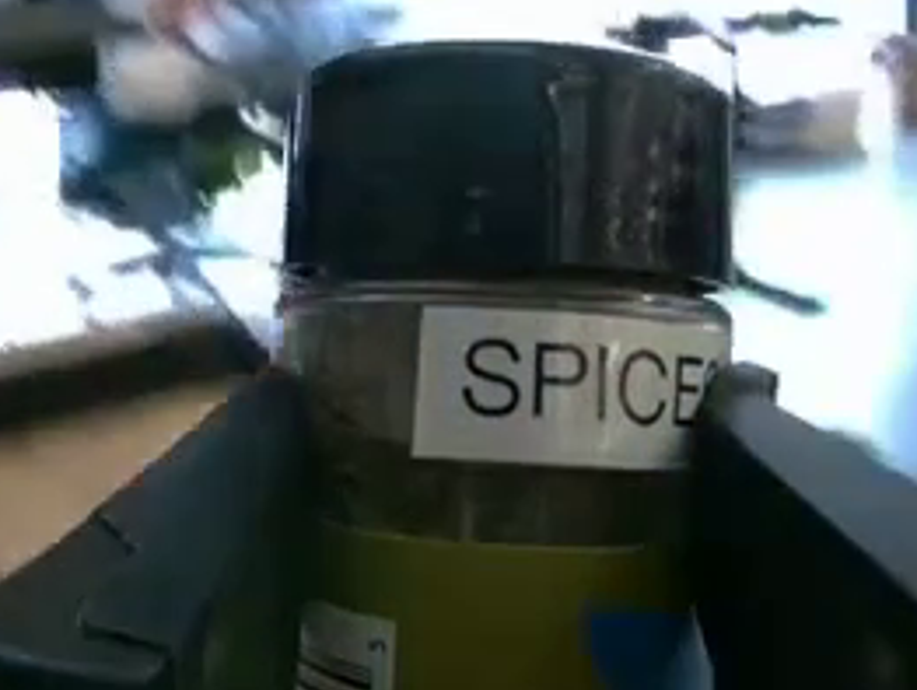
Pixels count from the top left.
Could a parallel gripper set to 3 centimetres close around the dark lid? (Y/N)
Y
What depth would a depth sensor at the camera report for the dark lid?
9.4 centimetres
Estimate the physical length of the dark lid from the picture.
3.9 centimetres
